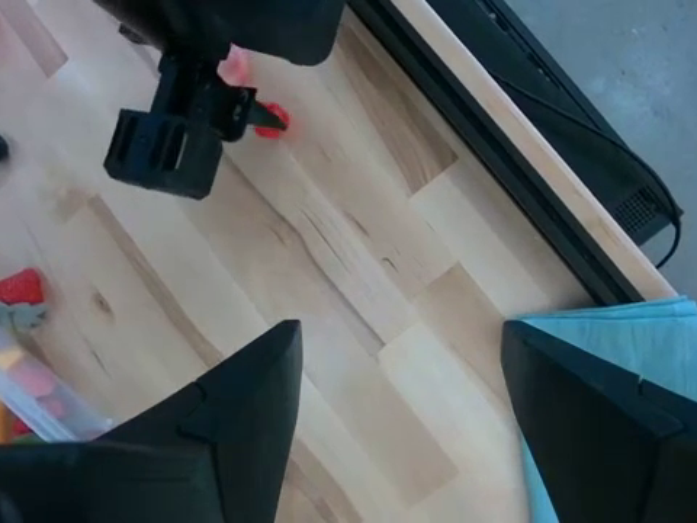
distance from fingertips to the teal cloth at pixel (651, 336) - 23.6 centimeters
gripper advance needed to reach the red toy strawberry at pixel (15, 298) - 20.6 centimeters
lateral gap from the fingertips to the red toy strawberry at pixel (15, 298) - left 26.3 centimeters
